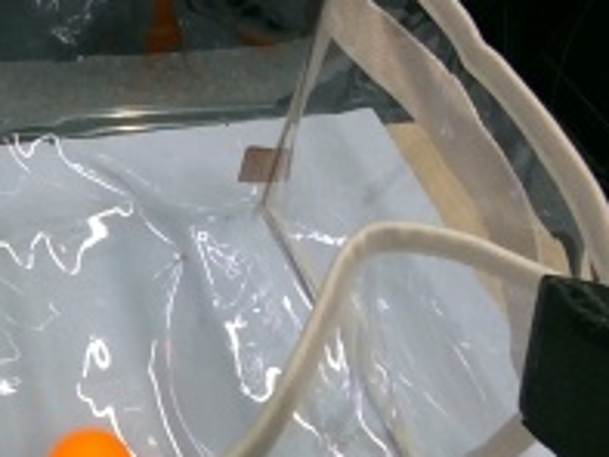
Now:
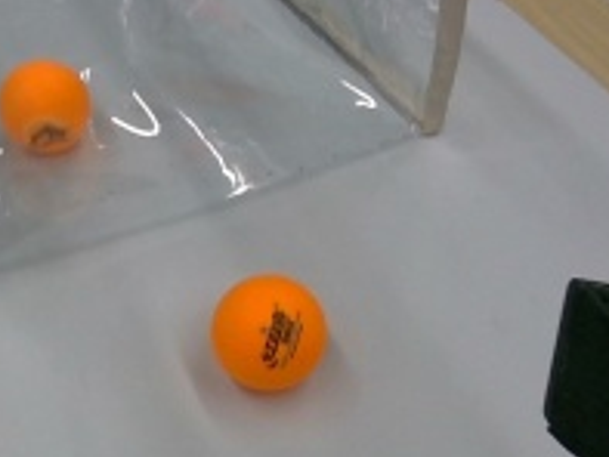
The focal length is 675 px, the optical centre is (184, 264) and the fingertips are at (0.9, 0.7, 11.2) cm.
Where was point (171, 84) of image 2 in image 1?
[196, 415]
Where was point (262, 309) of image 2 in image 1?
out of view
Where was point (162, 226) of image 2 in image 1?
out of view
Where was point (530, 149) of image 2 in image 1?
out of view
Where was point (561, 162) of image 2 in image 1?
out of view
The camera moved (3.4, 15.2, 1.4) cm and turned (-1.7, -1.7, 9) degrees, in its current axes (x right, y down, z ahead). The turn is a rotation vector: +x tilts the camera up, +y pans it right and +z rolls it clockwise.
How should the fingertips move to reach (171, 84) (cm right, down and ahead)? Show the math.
In image 1: (196, 415)
Lens distortion: small
Corrected for the turn = (196, 415) rotated by (1.7, 1.7, -9) degrees = (238, 389)
Parallax in y = 389 - 84 = 305 px
Pixels from centre = 389 - 264 = 125 px
Depth = (focal length * move down - pixels from centre * move ahead) / parallax = (675 * 15.2 - 125 * 1.4) / 305 = (10260 - 175) / 305 = 10085 / 305 = 33.1 cm
Right of the camera = (x - centre x) * depth / focal length = (171 - 184) * 33.1 / 675 = -0.6 cm
Down from the camera = (y - centre y) * depth / focal length = (84 - 264) * 33.1 / 675 = -8.8 cm
From the fingertips = (right, down, depth) - fingertips = (-0.6, -8.8, 33.1) - (0.9, 0.7, 11.2) = (-1.5, -9.5, 21.9) cm
Between the fingers? no
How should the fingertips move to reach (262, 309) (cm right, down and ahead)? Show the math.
In image 1: out of view, so can't triangulate
Estimated depth ≈ 21.9 cm
Right of the camera = (x - centre x) * depth / focal length = (262 - 184) * 21.9 / 675 = 2.5 cm
Down from the camera = (y - centre y) * depth / focal length = (309 - 264) * 21.9 / 675 = 1.5 cm
From the fingertips = (right, down, depth) - fingertips = (2.5, 1.5, 21.9) - (0.9, 0.7, 11.2) = (1.6, 0.8, 10.7) cm
Between the fingers? no
